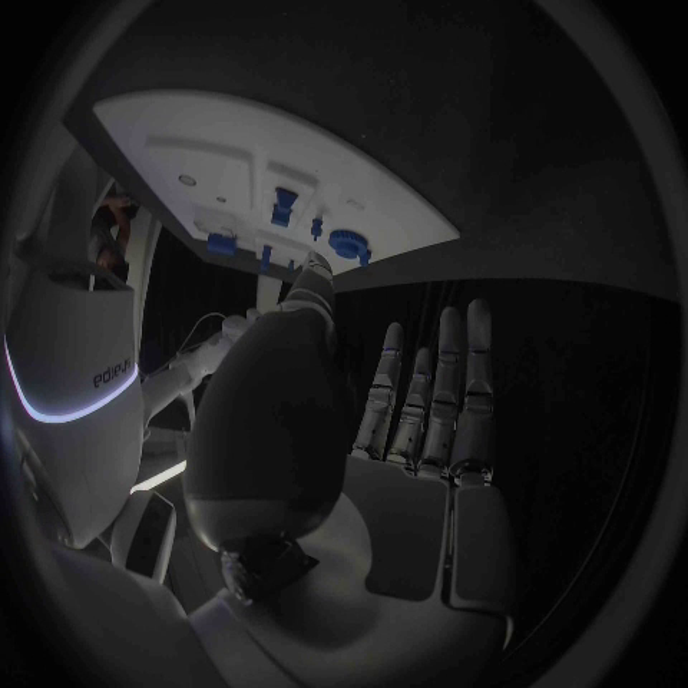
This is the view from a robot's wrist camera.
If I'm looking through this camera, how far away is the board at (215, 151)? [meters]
0.120 m

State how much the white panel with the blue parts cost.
Can't tell from the photo.

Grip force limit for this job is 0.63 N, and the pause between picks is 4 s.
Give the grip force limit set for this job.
0.63 N

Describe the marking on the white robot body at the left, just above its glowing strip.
Dark lettering

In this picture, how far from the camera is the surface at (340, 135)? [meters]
0.120 m

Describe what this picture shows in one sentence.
A dim fisheye view shows a robotic hand with its fingers extended, with a white panel holding several blue parts beyond it and a white robot body with a glowing strip on the left.

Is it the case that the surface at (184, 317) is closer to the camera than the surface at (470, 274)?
no

